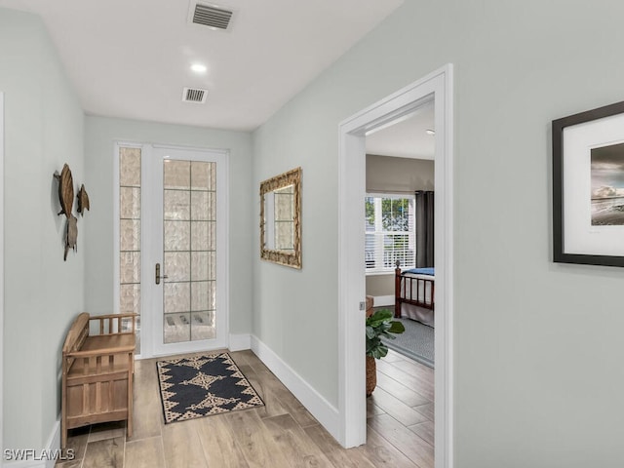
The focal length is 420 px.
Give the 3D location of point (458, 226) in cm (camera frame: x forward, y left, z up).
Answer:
(175, -62, 3)

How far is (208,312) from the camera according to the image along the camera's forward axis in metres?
4.81

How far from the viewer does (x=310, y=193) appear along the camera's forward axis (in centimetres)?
321

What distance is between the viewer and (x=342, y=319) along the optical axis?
8.80 ft

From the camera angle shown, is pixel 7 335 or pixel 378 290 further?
pixel 378 290

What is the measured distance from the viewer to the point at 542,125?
4.58 ft

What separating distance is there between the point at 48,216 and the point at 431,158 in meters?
6.28

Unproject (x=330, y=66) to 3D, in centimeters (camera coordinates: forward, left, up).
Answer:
(291, -13, 117)

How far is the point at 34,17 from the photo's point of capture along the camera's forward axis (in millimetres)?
2209

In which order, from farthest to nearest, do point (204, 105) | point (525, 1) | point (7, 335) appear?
point (204, 105)
point (7, 335)
point (525, 1)

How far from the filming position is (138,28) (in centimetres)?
239

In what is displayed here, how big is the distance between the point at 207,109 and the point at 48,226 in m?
2.01

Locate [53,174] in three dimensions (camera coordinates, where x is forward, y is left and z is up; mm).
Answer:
(2521, 1565, 363)

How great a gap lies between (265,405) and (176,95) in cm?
265

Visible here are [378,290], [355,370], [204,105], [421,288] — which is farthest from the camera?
[378,290]

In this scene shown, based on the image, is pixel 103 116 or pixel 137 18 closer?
pixel 137 18

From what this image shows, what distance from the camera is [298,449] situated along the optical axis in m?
2.61

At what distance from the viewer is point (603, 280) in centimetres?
123

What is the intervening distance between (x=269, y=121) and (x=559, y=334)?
3.44m

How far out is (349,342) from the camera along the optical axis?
2.65 m

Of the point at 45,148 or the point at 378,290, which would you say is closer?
the point at 45,148

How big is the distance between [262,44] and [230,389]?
2717 millimetres

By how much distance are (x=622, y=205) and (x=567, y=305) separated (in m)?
0.35
